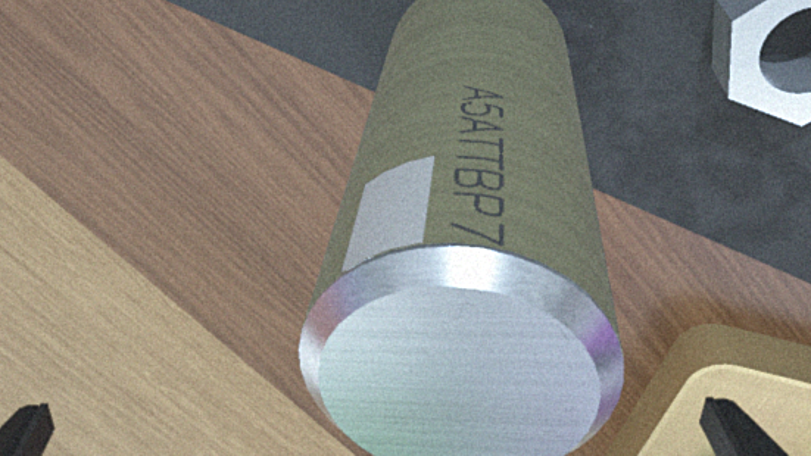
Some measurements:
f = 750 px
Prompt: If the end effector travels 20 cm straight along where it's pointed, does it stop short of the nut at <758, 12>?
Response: nope

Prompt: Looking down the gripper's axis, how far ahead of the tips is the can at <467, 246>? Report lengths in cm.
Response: about 0.5 cm

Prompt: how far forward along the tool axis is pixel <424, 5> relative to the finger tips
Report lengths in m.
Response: about 0.120 m

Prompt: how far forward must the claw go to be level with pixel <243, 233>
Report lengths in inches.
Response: about 6.1 in

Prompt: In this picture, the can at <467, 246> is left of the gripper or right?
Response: right

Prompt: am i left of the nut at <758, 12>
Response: yep

